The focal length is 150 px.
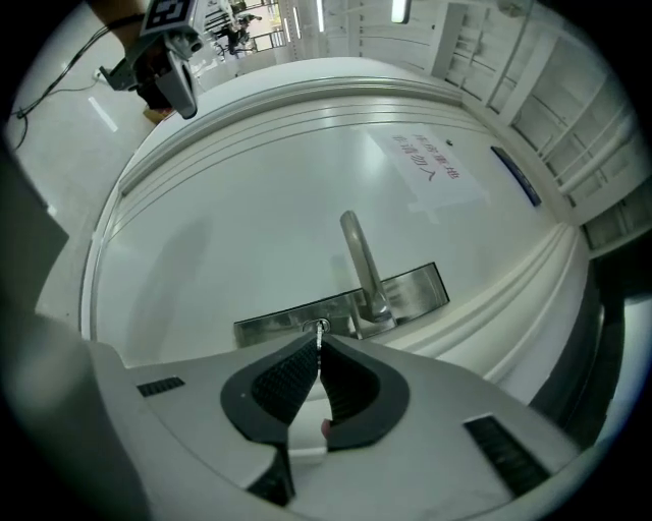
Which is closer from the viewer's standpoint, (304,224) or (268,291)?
(268,291)

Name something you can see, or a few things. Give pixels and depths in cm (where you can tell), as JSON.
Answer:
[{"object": "lock plate", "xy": [408, 290], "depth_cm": 20.8}, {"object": "key", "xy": [321, 329]}, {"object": "lever handle", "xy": [359, 259], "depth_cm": 16.5}]

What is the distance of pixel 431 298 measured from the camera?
20.0 centimetres

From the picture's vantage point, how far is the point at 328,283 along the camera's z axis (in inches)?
8.80

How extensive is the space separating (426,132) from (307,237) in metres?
0.504

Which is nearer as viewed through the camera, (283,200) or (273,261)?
(273,261)

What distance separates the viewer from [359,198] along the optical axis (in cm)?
26.8

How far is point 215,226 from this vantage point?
0.891ft

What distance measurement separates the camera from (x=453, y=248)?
0.227 m

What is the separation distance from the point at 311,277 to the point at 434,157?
427 millimetres

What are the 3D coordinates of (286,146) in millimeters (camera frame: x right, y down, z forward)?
(-98, -288, 338)

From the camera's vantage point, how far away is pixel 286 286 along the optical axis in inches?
8.87

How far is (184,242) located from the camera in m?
0.266

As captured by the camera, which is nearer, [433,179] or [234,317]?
[234,317]

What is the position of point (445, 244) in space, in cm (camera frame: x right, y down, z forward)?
(21.3, -2.3, 23.0)

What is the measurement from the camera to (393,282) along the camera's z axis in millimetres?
214

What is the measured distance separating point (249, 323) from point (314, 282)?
0.387 ft

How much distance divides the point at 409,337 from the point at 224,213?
394 millimetres
